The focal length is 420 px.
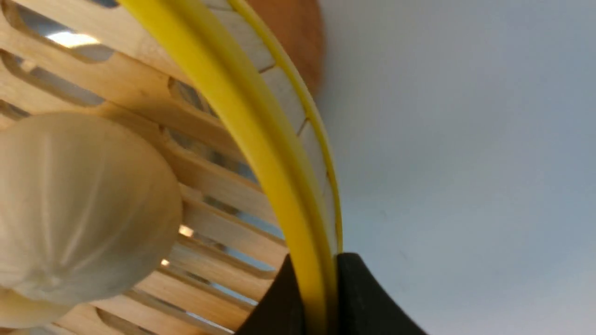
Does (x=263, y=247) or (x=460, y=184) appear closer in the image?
(x=263, y=247)

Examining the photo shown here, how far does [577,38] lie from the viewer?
27.4cm

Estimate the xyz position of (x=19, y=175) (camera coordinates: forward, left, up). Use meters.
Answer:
(0.096, 0.065, 0.000)

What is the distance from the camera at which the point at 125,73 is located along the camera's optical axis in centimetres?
11.9

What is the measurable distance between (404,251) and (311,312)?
219mm

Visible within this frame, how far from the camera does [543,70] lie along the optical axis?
0.911 ft

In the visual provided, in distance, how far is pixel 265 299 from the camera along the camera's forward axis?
90 mm

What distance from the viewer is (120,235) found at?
104mm

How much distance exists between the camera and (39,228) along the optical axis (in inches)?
3.70

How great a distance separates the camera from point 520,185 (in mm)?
283

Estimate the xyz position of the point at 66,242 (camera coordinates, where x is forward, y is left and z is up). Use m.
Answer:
(0.096, 0.054, -0.015)

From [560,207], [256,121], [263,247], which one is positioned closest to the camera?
[256,121]

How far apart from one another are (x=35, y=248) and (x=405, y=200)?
238 mm

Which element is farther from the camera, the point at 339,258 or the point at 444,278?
the point at 444,278

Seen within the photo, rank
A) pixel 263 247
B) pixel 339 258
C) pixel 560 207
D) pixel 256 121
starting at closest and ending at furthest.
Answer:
pixel 256 121 → pixel 339 258 → pixel 263 247 → pixel 560 207

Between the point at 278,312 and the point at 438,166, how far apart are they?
229 millimetres

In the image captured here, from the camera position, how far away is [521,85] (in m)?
0.280

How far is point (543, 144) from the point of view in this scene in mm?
280

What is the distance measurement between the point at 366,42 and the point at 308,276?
23.9 centimetres

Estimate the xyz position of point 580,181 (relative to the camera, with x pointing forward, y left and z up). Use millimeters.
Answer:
(278, -179, -4)

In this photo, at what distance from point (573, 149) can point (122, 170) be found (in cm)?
28.0

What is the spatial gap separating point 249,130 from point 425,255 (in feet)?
0.817
